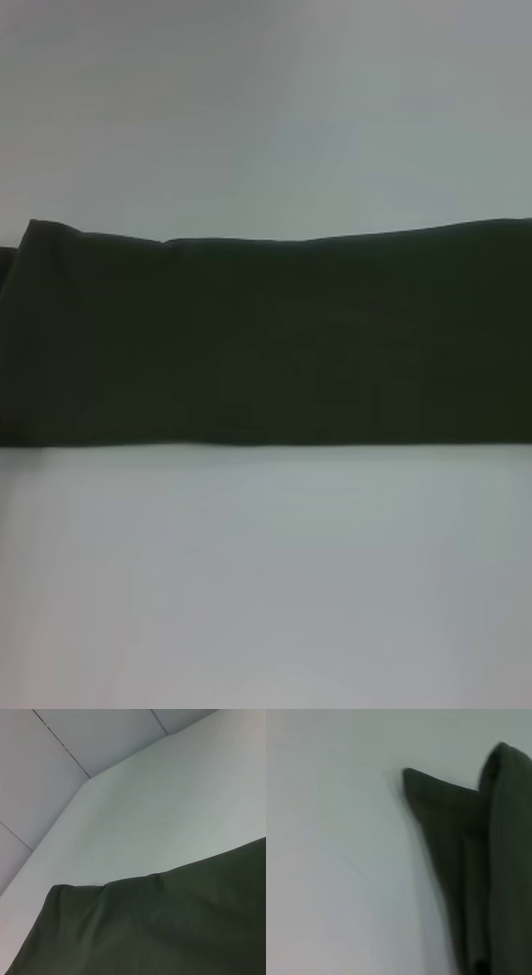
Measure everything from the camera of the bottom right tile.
nearer of the point at (465, 933) and the point at (411, 733)	the point at (465, 933)
true distance the point at (329, 732) to the point at (374, 870)	12.2 centimetres
closest between the point at (374, 870) and the point at (446, 792)	the point at (374, 870)
